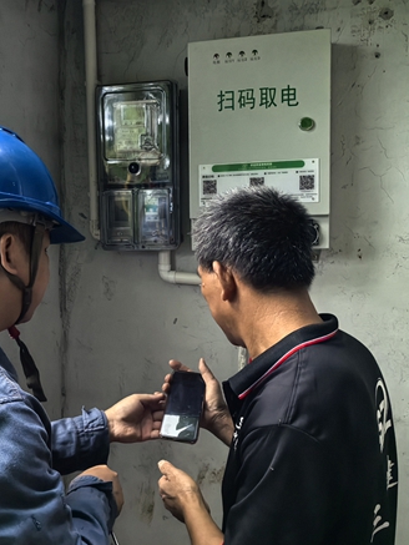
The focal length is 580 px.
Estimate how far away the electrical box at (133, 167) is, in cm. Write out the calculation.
Edge pixels: (137, 82), (140, 251)
True size: about 42.9 cm
Size in pixels = sqrt((140 - 137)^2 + (251 - 82)^2) = 169 px
Distance = focal length * true size / size in pixels = 580 * 42.9 / 169 = 147.2 cm
